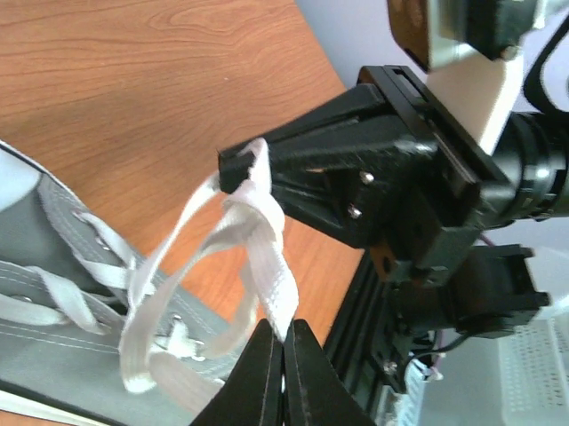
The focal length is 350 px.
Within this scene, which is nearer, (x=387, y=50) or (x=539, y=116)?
(x=539, y=116)

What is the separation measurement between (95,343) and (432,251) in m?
0.152

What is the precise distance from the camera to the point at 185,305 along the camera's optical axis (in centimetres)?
17.5

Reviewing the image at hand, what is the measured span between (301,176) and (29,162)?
127mm

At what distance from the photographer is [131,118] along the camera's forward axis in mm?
249

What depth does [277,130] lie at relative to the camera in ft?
0.509

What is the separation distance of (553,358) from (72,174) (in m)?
0.743

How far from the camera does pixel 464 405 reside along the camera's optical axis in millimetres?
496

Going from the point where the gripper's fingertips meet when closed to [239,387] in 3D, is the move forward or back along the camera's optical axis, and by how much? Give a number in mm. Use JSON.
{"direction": "back", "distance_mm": 37}

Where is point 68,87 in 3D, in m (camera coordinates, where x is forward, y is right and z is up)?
(0.223, -0.137, 0.083)

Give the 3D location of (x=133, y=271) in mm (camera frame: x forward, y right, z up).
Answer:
(154, -66, -25)

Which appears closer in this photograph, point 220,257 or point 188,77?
point 220,257

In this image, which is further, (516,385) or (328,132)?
(516,385)

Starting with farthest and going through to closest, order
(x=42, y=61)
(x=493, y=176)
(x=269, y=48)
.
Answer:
(x=269, y=48) → (x=42, y=61) → (x=493, y=176)

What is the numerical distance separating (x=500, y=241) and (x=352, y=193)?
24.16 inches

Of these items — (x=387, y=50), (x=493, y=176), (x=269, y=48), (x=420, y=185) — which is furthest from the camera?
(x=387, y=50)

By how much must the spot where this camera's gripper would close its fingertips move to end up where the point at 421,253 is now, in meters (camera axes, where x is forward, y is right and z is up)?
(0.049, 0.058, 0.018)

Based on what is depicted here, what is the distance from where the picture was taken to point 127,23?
0.276 m

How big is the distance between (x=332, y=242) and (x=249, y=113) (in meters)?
0.166

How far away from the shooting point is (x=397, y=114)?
0.145 m

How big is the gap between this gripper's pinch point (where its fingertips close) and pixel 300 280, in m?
0.235

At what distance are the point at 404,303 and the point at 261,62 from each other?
328 millimetres

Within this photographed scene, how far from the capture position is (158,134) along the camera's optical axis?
26.3 centimetres

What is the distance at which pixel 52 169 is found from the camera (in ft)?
0.653

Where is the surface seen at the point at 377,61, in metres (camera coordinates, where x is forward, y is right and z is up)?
(0.594, 0.165, 0.264)

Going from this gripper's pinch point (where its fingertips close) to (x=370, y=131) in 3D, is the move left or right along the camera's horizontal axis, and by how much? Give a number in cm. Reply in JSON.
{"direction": "right", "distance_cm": 3.5}

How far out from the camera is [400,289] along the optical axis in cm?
42.1
